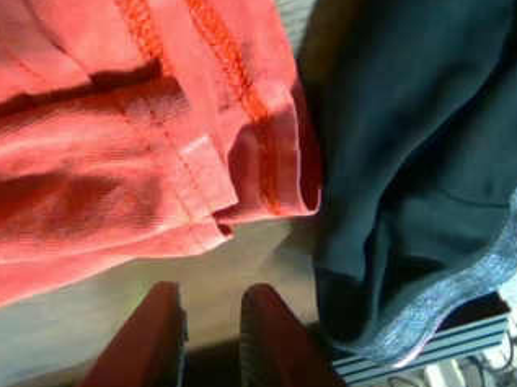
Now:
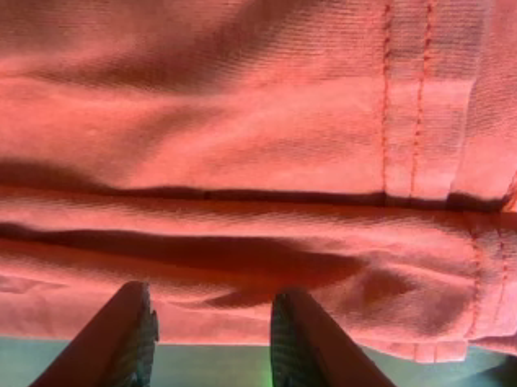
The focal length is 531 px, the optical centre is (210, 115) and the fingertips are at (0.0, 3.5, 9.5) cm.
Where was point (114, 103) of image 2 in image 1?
out of view
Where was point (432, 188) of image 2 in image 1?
[60, 73]
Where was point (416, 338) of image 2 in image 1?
[138, 235]
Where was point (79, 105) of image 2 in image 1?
out of view
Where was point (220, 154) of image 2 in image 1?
out of view
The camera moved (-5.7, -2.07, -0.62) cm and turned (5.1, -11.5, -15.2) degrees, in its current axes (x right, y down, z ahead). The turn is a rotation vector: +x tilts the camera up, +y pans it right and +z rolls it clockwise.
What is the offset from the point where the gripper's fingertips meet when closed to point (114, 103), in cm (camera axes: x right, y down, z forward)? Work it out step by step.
In image 1: out of view, so can't triangulate
Depth ≈ 12.0 cm
Right of the camera = (x − centre x) × depth ÷ focal length = (114 − 210) × 12.0 ÷ 531 = -2.2 cm
Down from the camera = (y − centre y) × depth ÷ focal length = (103 − 115) × 12.0 ÷ 531 = -0.3 cm
Offset = (right, down, depth) − fingertips = (-2.2, -0.3, 12.0) − (0.0, 3.5, 9.5) = (-2.2, -3.8, 2.5) cm
Would closing now pinch that exact spot? no
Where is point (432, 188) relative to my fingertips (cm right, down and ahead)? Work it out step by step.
In image 1: (60, 73)
Lens distortion: small
Corrected for the turn = (60, 73) rotated by (-5.1, 11.5, 15.2) degrees = (179, 98)
Shift in x = 179 − 432 = -253 px
Pixels from centre = 179 − 210 = -31 px
Depth = (focal length × move right − pixels from centre × move ahead) ÷ shift = (531 × (-5.7) − (-31) × (-0.62)) ÷ (-253) = (-3026.7 − 19.22) ÷ (-253) = -3045.92 ÷ (-253) = 12.0 cm
Right of the camera = (x − centre x) × depth ÷ focal length = (432 − 210) × 12.0 ÷ 531 = 5.0 cm
Down from the camera = (y − centre y) × depth ÷ focal length = (188 − 115) × 12.0 ÷ 531 = 1.6 cm
Offset = (right, down, depth) − fingertips = (5.0, 1.6, 12.0) − (0.0, 3.5, 9.5) = (5.0, -1.9, 2.5) cm
Would closing now pinch that exact spot? no
